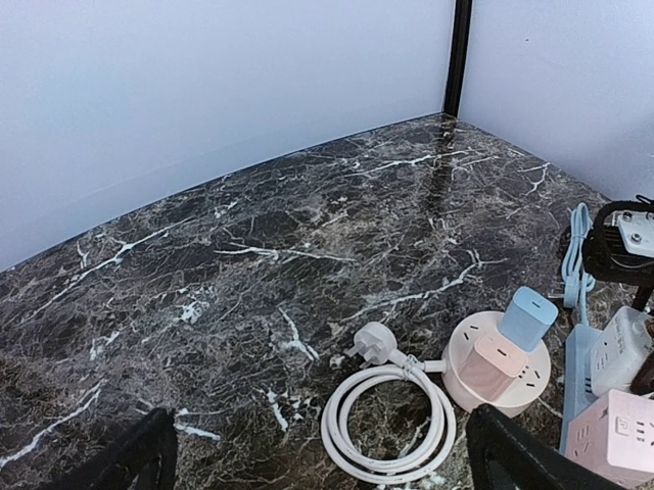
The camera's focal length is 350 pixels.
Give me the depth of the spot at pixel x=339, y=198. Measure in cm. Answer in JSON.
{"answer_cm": 49.8}

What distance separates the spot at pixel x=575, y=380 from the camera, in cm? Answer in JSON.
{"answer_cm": 23.9}

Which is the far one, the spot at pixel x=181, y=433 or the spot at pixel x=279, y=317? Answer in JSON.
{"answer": "spot at pixel x=279, y=317"}

